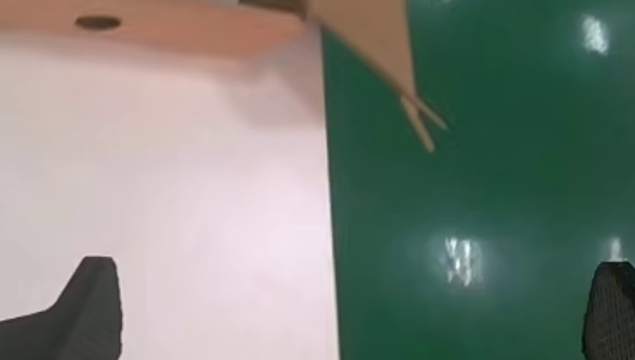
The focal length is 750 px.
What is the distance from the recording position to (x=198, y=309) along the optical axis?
13.66 inches

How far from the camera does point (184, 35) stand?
340mm

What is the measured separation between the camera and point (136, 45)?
13.81 inches

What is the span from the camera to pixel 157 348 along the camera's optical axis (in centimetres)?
33.2

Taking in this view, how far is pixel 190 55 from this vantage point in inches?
14.41

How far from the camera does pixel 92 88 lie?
1.102 feet

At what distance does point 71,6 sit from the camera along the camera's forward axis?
0.997 feet

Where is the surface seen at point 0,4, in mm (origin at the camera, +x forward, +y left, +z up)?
(297, 124, 68)

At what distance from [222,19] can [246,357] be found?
0.157m

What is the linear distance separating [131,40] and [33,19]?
4.4 cm

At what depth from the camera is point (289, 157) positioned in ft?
1.280

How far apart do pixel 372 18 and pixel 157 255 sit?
0.565ft

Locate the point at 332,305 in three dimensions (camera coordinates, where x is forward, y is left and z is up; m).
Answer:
(0.390, -0.008, -0.066)

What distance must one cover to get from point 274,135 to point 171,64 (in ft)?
0.207

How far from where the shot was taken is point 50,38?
1.081 feet

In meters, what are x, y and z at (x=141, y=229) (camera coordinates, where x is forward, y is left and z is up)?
(0.338, 0.079, -0.023)
